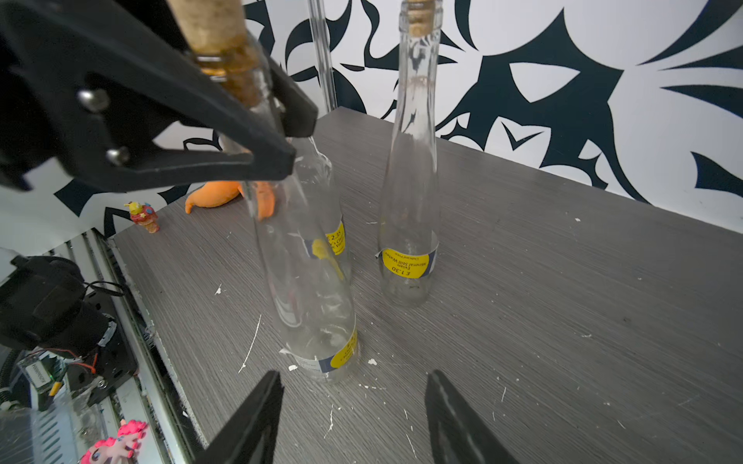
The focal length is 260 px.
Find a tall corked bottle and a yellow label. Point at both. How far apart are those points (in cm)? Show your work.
Tall corked bottle: pixel (408, 203), depth ≈ 24.5 cm
Yellow label: pixel (344, 355), depth ≈ 24.9 cm
Gap across the image ≈ 14.8 cm
Depth gap = 24.9 - 24.5 = 0.4 cm
Distance = √(gap across the image² + depth gap²) = √(14.8² + 0.4²) = 14.8 cm
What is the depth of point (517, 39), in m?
0.481
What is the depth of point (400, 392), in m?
0.304
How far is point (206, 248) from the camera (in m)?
0.497
